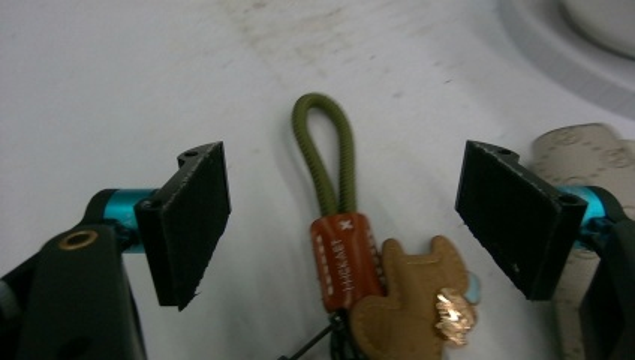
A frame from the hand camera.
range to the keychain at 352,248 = 0.115 m.
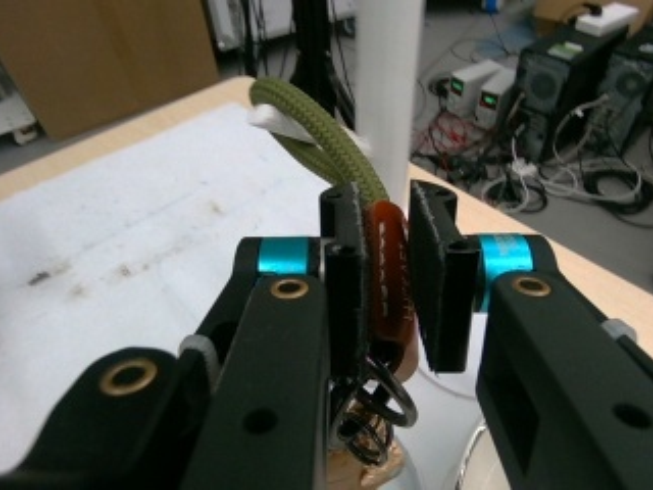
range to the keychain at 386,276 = 0.109 m.
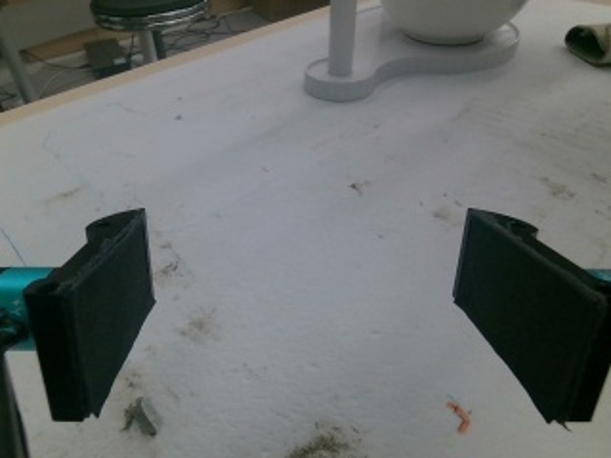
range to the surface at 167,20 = 0.984 m.
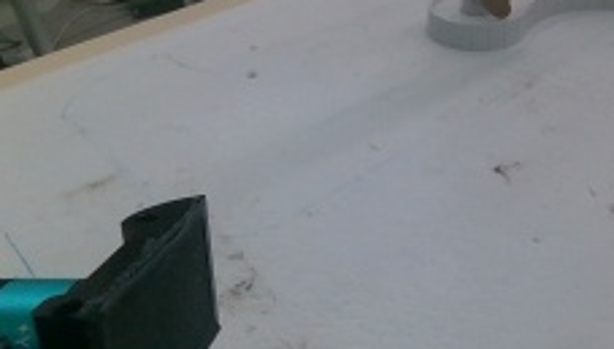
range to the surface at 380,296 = 0.199 m.
